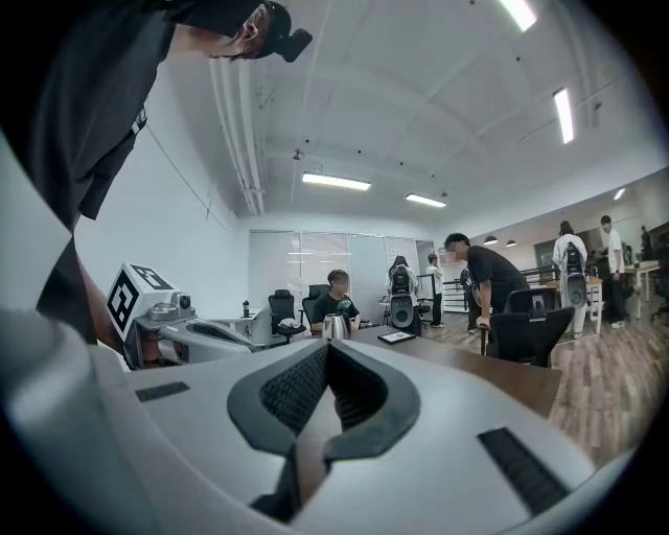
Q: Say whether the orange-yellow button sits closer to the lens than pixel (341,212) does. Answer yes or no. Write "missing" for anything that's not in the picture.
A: missing
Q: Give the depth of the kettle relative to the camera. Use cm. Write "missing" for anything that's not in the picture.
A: 83
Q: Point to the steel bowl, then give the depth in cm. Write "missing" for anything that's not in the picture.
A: missing
